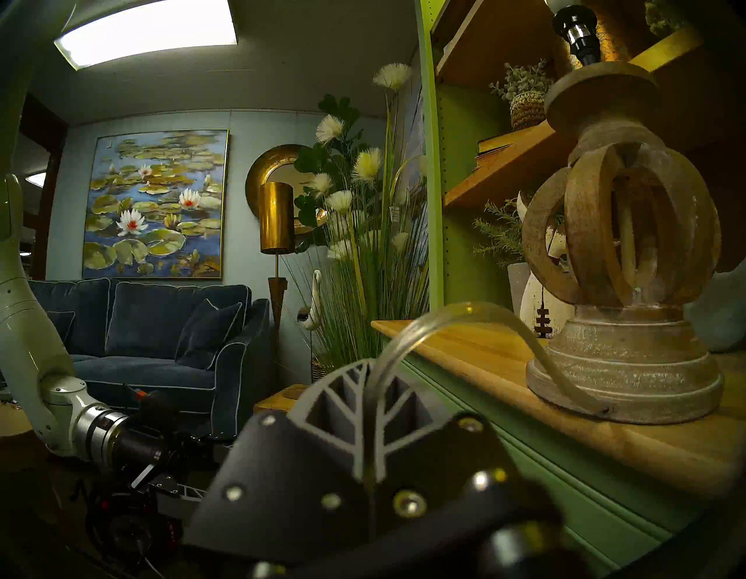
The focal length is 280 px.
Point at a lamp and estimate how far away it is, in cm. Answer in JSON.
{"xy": [275, 195], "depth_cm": 167.8}
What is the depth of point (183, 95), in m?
1.915
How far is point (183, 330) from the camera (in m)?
1.536
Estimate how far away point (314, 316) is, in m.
1.293
